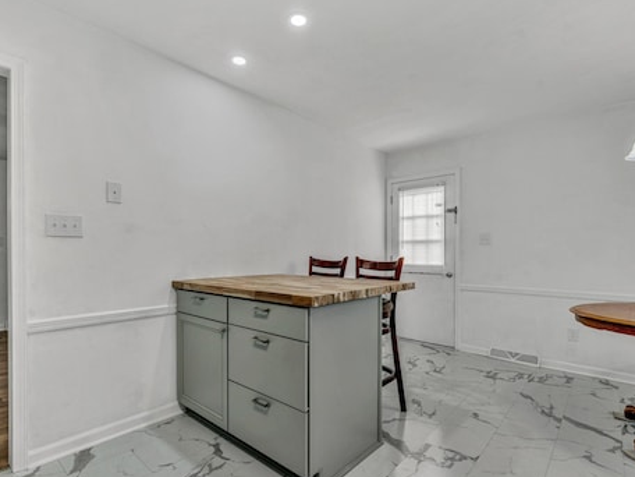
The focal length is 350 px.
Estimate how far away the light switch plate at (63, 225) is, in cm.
188.7
